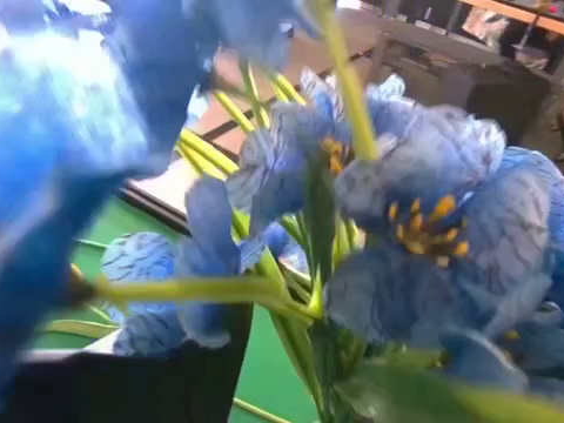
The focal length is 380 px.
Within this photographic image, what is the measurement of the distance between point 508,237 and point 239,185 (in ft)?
0.170

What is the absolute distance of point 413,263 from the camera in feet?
0.227

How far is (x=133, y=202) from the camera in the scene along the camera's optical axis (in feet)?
1.742

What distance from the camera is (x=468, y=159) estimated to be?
0.065 metres

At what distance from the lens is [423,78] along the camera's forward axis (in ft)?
9.007

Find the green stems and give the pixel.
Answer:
[297,341]

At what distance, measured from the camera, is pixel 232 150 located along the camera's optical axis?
207.1cm

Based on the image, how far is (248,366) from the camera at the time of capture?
391 millimetres

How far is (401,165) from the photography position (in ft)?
0.222

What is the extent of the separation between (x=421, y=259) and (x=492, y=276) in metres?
0.012

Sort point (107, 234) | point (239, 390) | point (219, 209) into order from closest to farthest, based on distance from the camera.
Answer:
point (219, 209) → point (239, 390) → point (107, 234)

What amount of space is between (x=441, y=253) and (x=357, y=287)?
0.67 inches

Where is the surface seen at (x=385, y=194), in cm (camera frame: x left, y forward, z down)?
(-1.9, 6.9, -0.3)

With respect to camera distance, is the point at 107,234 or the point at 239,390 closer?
the point at 239,390

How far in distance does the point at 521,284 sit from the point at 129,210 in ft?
1.714

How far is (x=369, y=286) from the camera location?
0.072m

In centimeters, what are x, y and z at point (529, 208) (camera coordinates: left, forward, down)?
(-4.2, 6.1, 0.0)

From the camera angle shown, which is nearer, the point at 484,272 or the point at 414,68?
the point at 484,272
